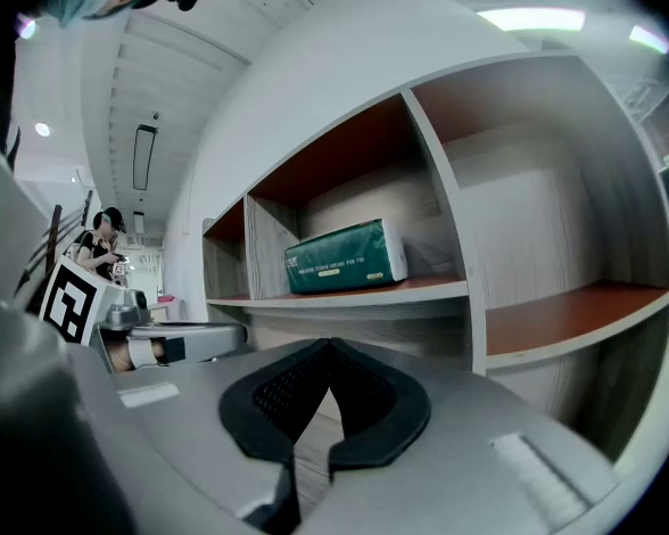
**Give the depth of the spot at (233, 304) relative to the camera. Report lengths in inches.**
It's about 13.0 inches away.

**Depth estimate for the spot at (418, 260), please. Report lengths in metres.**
0.255 metres or so.

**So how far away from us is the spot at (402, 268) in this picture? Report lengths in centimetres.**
It's 21.2 centimetres away.

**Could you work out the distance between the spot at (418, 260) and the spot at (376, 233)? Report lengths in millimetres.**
~115 millimetres

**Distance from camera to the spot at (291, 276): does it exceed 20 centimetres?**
Yes

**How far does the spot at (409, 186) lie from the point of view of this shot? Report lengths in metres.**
0.253 metres from the camera.

